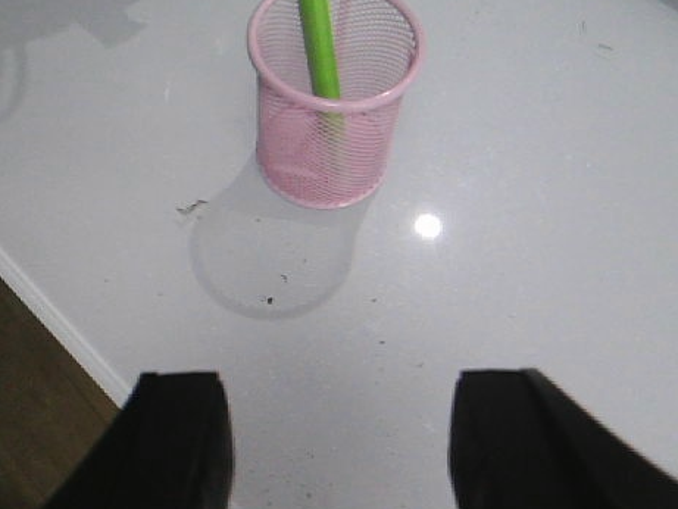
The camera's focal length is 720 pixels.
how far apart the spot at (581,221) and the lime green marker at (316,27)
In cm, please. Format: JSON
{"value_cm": 19.9}
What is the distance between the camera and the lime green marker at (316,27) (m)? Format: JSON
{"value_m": 0.374}
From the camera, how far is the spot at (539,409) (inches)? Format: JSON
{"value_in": 4.2}
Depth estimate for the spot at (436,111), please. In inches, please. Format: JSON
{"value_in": 18.7}
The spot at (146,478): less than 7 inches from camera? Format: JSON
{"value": true}
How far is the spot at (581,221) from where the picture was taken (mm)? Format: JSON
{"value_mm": 444}
